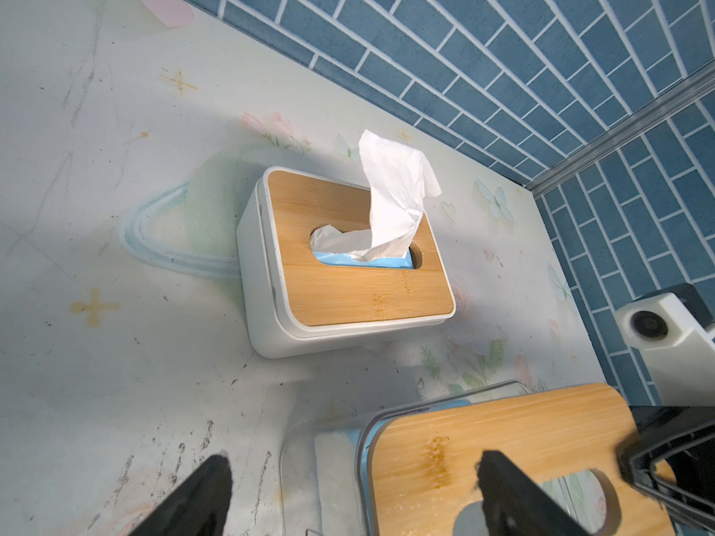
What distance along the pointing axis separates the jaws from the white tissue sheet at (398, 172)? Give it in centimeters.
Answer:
13.5 centimeters
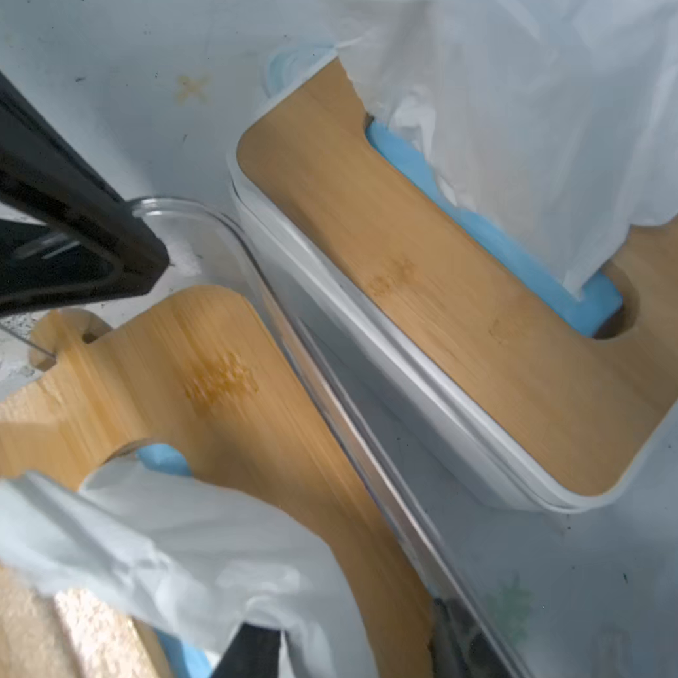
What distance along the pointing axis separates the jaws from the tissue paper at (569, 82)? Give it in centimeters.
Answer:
6.5 centimeters
